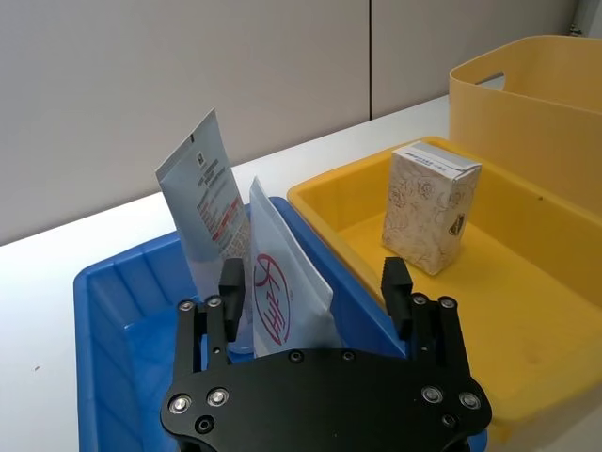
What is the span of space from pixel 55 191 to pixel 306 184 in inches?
11.48

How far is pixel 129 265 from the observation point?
28.5cm

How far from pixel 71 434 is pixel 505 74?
0.533 meters

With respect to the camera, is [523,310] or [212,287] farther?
[523,310]

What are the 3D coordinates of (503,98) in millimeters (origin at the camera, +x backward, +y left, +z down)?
(-311, -172, -109)

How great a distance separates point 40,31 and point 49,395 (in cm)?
31.0

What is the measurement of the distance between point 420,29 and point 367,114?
0.483ft

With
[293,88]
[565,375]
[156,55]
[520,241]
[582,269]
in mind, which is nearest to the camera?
[565,375]

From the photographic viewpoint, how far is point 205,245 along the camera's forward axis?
180mm

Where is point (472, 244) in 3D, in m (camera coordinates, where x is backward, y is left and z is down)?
(-0.337, -0.158, 0.016)

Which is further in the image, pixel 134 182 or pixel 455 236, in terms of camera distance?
pixel 134 182

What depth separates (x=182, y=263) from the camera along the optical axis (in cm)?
29.4

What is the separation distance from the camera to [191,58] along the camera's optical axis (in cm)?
41.3

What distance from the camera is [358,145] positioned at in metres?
0.543

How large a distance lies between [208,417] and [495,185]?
29.8 centimetres

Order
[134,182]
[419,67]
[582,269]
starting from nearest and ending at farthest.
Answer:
[582,269]
[134,182]
[419,67]

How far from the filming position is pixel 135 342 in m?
0.298

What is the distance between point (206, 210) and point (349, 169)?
0.635 ft

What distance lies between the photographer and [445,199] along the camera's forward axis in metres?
0.260

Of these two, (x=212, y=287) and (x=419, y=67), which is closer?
(x=212, y=287)

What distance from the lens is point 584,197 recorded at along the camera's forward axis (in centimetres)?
29.7

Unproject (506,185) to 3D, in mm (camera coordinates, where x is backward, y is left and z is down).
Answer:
(-304, -170, -35)

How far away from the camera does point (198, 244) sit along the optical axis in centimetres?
17.7
